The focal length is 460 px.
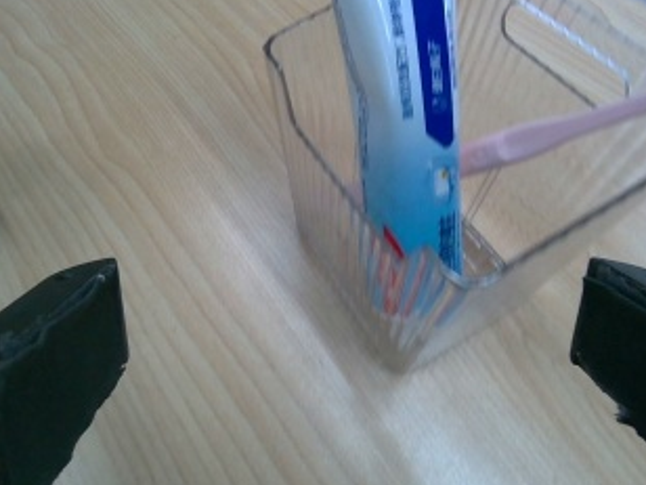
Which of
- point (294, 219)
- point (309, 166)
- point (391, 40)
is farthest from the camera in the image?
point (294, 219)

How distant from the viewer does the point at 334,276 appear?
22.4 cm

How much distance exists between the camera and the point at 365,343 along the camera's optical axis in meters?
0.211

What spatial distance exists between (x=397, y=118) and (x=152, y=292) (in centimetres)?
14.9

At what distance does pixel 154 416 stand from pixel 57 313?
149mm

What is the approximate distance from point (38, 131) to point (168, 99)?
0.083 metres

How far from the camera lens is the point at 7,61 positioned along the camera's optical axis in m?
0.315

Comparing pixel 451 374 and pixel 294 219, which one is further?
pixel 294 219

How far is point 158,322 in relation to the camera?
0.216 metres

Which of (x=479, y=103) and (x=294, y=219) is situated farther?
(x=294, y=219)

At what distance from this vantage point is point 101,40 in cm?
32.5

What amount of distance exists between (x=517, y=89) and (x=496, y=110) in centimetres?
1.5

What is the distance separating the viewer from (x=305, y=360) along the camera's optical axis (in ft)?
0.681

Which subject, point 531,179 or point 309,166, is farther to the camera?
point 531,179

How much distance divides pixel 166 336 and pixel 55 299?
15.2cm

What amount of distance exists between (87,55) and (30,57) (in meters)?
0.042

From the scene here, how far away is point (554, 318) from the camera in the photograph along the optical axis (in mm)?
218

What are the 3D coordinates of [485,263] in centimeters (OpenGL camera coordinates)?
(8.2, -1.1, -23.3)

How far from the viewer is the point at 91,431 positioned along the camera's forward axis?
19.1 cm

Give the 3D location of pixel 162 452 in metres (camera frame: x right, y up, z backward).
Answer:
(-0.067, -0.088, -0.187)

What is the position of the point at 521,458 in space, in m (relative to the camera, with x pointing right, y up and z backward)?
(0.081, -0.088, -0.187)

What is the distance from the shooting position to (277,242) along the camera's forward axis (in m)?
0.238

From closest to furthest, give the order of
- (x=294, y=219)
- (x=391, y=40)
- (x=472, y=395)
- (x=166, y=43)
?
(x=391, y=40)
(x=472, y=395)
(x=294, y=219)
(x=166, y=43)
